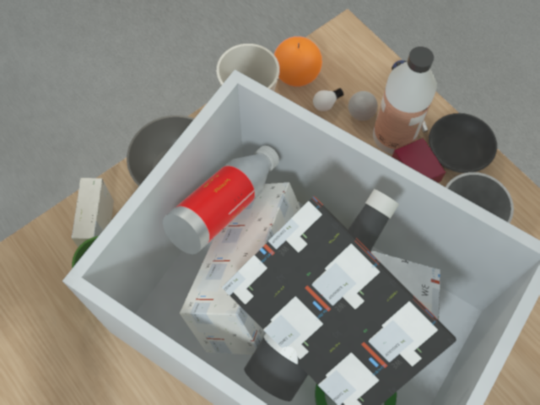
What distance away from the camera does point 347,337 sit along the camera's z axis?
664mm

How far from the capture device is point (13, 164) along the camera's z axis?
5.518 ft

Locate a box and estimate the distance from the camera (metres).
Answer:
(91,210), 0.860 metres

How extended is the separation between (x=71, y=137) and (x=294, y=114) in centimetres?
110.3

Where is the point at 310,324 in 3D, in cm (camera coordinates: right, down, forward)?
(4.0, 12.1, 67.0)

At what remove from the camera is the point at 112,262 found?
722mm

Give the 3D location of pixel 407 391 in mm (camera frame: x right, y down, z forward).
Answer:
(171, 235, 839)

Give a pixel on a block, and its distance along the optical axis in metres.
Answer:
[420, 159], 0.938 metres

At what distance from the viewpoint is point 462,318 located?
0.877 metres

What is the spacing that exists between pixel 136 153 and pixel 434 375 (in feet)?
1.620

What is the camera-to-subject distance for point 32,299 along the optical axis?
888mm

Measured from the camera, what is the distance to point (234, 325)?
706mm

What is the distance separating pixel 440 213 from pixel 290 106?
0.662ft

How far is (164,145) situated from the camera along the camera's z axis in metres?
0.972

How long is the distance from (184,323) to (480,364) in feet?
1.240

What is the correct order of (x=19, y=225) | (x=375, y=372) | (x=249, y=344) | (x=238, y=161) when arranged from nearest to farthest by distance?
(x=375, y=372) < (x=249, y=344) < (x=238, y=161) < (x=19, y=225)

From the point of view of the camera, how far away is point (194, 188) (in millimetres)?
824

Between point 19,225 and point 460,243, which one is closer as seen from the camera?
point 460,243

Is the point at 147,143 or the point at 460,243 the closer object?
the point at 460,243
